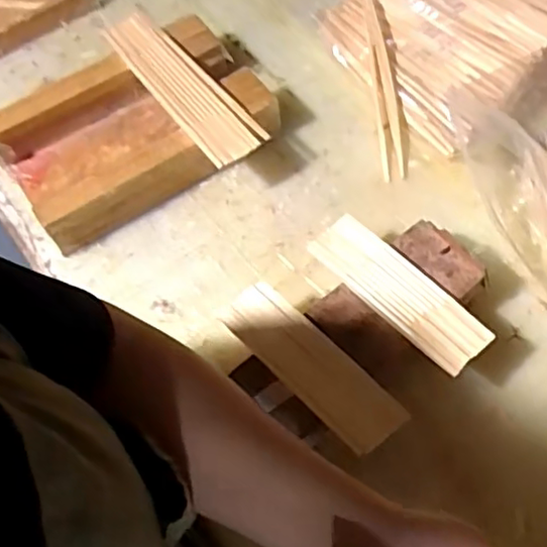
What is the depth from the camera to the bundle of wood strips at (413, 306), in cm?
58.2
